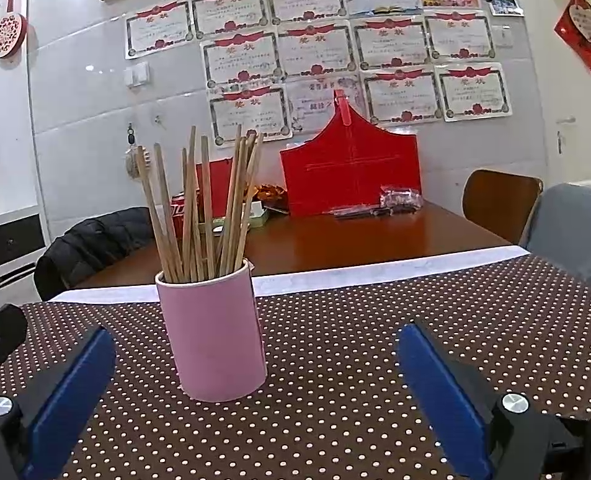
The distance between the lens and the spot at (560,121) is 1280 millimeters.
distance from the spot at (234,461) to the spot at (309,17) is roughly 1347 millimeters
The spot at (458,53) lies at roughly 1190 millimeters from the camera.
